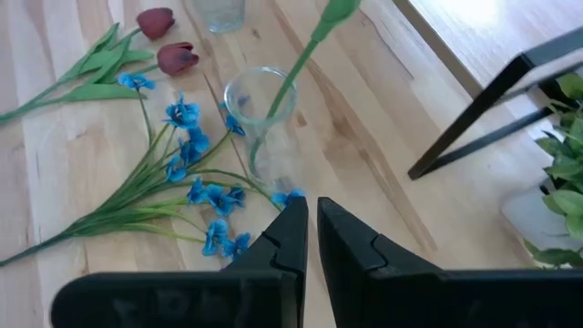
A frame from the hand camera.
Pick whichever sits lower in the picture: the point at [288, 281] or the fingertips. The point at [288, 281].
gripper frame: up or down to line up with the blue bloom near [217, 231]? Down.
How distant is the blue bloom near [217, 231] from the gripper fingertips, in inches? Approximately 7.3 in.
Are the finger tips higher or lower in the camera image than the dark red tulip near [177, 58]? Lower.
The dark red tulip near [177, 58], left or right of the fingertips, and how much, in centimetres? Left: 14.4 cm.
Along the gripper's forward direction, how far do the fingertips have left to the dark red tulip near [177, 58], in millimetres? Approximately 270 mm.
